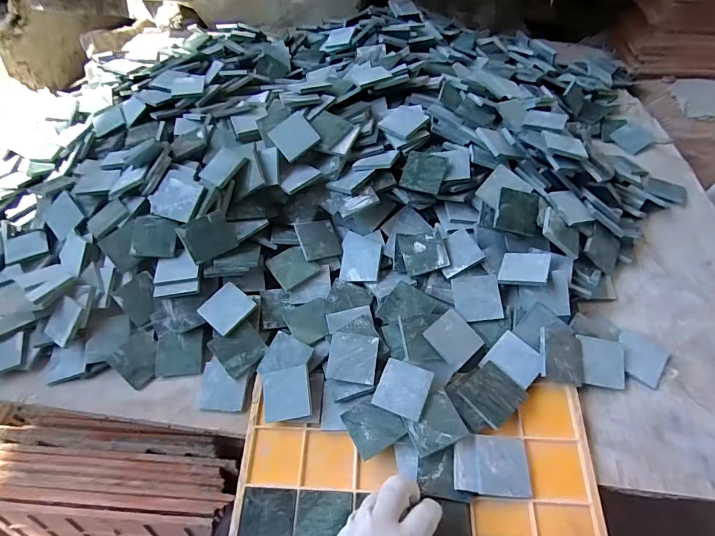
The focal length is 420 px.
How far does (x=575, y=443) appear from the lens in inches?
15.34

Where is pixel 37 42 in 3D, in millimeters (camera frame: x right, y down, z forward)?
(-1018, -718, 1331)

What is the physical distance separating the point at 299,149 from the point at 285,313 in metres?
0.20

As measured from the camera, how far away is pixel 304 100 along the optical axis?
0.55 meters

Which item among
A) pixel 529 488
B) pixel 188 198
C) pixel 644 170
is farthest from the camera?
pixel 644 170

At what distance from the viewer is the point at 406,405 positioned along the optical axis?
0.40 m

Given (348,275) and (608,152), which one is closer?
(348,275)

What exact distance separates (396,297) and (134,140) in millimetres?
465

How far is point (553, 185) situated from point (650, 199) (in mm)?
149

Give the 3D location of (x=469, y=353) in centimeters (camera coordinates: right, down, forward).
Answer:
(11.3, 8.7, 42.2)

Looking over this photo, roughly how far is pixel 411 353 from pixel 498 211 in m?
0.19

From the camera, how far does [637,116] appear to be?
739 mm

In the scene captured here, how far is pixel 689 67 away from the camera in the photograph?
832 millimetres

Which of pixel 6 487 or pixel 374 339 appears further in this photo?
pixel 6 487

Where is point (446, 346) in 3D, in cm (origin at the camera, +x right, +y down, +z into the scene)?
(9.0, 7.9, 42.3)

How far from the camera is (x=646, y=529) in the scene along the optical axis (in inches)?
29.76

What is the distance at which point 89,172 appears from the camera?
1.844ft

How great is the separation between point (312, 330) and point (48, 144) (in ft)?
1.83

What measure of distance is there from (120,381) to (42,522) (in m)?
0.26

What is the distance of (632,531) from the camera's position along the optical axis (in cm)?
76.3

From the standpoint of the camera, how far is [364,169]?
51.2 cm

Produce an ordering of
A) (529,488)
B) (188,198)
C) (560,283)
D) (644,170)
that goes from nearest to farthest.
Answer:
(529,488) < (560,283) < (188,198) < (644,170)

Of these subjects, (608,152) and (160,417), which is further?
(608,152)
